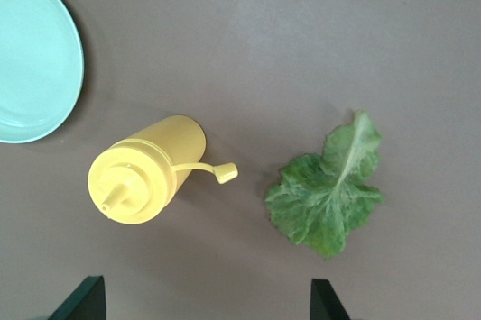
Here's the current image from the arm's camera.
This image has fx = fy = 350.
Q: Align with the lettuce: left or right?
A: Right.
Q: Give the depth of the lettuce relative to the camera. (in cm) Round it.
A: ~39 cm.
